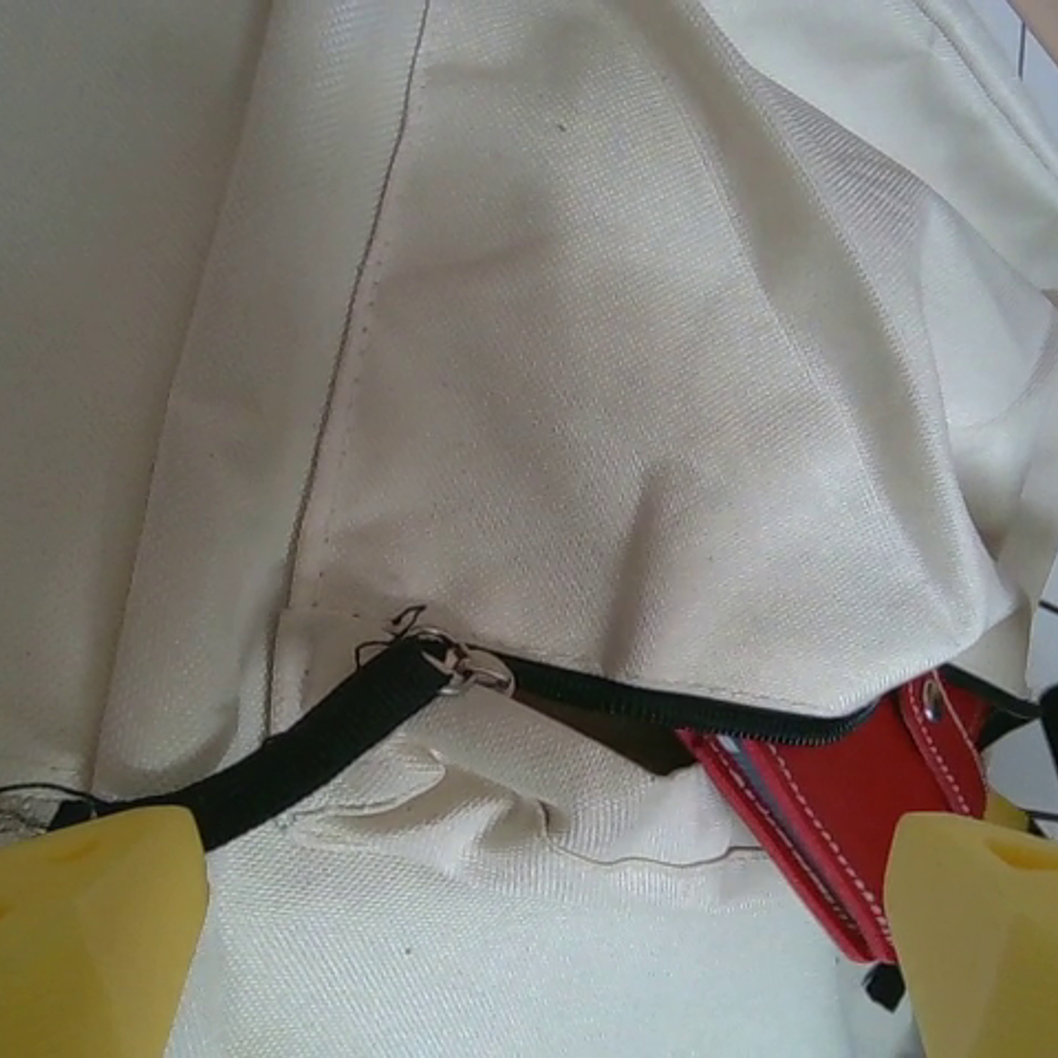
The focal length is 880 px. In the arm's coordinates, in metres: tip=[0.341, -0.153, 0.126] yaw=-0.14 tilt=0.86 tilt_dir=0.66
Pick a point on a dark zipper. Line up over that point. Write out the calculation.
Dark zipper: at (571, 688)
Where the gripper would land: (352, 790)
Gap right in the image: about 0.033 m
Gap up in the image: about 0.015 m
Image right, in the arm's axes = (cos(yaw), sin(yaw)) = (cos(-0.14), sin(-0.14)) = (0.990, -0.140)
Image up, in the arm's axes = (-sin(yaw), cos(yaw)) = (0.140, 0.990)
Move = gap right * image right + gap up * image up = 0.033 * (0.990, -0.140) + 0.015 * (0.140, 0.990) = (0.035, 0.010) m
Target = tip + move = (0.341, -0.153) + (0.035, 0.010) = (0.376, -0.143) m
Length of the move = sqrt(0.035^2 + 0.010^2) = 0.036 m
Lined up already (within 0.02 m)? 0.036 >= 0.02, so no
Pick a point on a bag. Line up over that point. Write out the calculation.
Bag: at (644, 340)
Where the gripper would land: (352, 790)
Gap right in the image: about 0.046 m
Gap up in the image: about 0.074 m
Image right, in the arm's axes = (cos(yaw), sin(yaw)) = (cos(-0.14), sin(-0.14)) = (0.990, -0.140)
Image up, in the arm's axes = (-sin(yaw), cos(yaw)) = (0.140, 0.990)
Move = gap right * image right + gap up * image up = 0.046 * (0.990, -0.140) + 0.074 * (0.140, 0.990) = (0.056, 0.067) m
Target = tip + move = (0.341, -0.153) + (0.056, 0.067) = (0.397, -0.086) m
Length of the move = sqrt(0.056^2 + 0.067^2) = 0.087 m
Lined up already (within 0.02 m)? 0.087 >= 0.02, so no
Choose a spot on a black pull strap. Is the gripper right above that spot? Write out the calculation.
Black pull strap: at (395, 684)
Where the gripper would land: (352, 790)
Gap right in the image: about 0.001 m
Gap up in the image: about 0.016 m
Image right, in the arm's axes = (cos(yaw), sin(yaw)) = (cos(-0.14), sin(-0.14)) = (0.990, -0.140)
Image up, in the arm's axes = (-sin(yaw), cos(yaw)) = (0.140, 0.990)
Move = gap right * image right + gap up * image up = 0.001 * (0.990, -0.140) + 0.016 * (0.140, 0.990) = (0.003, 0.016) m
Target = tip + move = (0.341, -0.153) + (0.003, 0.016) = (0.344, -0.137) m
Length of the move = sqrt(0.003^2 + 0.016^2) = 0.016 m
Lined up (within 0.02 m)? 0.016 < 0.02, so yes
